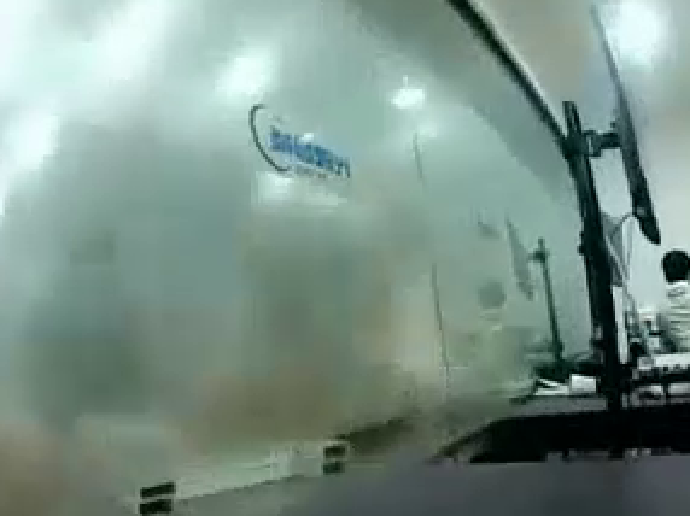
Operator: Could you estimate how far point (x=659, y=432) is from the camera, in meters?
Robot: About 0.984 meters.
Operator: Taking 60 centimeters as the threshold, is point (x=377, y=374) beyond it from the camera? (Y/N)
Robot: Y.
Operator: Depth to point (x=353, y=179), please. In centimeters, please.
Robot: About 97.3 centimeters.
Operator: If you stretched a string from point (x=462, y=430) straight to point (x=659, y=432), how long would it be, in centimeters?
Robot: About 50.4 centimeters.
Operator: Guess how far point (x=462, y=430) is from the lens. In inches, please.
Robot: About 47.5 inches.
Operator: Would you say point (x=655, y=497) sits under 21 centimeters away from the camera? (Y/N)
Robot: N.
